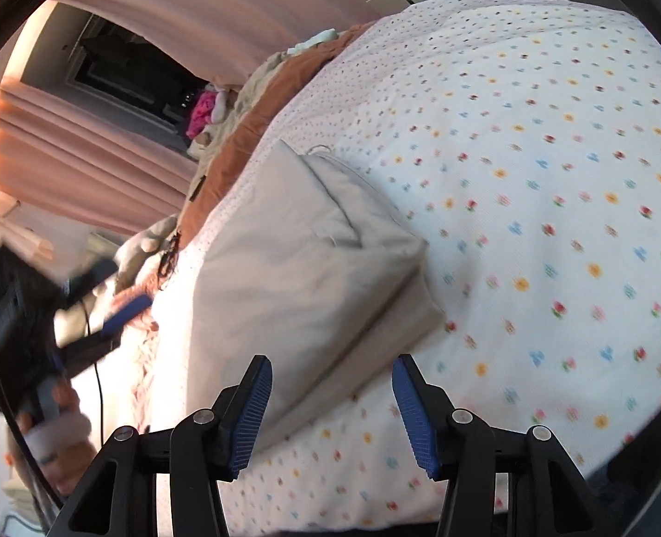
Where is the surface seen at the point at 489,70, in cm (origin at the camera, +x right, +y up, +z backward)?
(15.0, 19.3, -19.4)

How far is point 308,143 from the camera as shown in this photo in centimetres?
49.2

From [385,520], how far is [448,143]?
0.28m

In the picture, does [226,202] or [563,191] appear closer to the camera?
[563,191]

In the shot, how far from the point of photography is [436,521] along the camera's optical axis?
0.367 ft

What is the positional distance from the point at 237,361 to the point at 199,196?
844 millimetres

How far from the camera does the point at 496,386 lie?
116 mm

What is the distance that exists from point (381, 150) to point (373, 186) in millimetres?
46

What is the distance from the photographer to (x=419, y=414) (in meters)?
0.07

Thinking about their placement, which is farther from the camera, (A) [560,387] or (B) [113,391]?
(B) [113,391]

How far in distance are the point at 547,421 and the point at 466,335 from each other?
6.9 cm

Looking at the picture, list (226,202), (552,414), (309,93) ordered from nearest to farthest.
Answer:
1. (552,414)
2. (309,93)
3. (226,202)

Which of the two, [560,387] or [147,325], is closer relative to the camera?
[560,387]

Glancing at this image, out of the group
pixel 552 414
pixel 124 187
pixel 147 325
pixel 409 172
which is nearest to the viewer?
pixel 552 414

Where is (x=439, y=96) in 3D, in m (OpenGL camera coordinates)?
(0.106, 0.171, -0.229)

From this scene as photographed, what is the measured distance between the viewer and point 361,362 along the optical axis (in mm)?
175

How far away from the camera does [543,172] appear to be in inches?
5.35

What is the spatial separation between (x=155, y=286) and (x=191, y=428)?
1.23 meters

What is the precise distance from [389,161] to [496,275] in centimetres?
16.6

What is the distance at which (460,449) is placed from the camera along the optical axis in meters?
0.06

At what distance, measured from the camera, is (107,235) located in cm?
164.2

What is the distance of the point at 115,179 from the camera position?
1.40 m

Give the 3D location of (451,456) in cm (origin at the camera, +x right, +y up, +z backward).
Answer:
(3.2, -4.8, -5.7)
